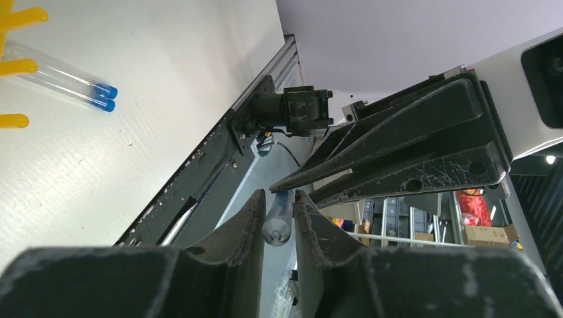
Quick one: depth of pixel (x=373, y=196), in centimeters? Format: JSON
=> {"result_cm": 17.1}
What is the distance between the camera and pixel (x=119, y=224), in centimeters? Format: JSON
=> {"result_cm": 30.2}
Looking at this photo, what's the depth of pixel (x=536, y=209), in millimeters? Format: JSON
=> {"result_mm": 3691}
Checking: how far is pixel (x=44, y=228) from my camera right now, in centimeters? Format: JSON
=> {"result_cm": 23.7}
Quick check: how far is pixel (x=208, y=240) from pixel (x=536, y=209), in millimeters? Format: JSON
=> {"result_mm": 4959}
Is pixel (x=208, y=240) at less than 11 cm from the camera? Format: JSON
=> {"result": true}
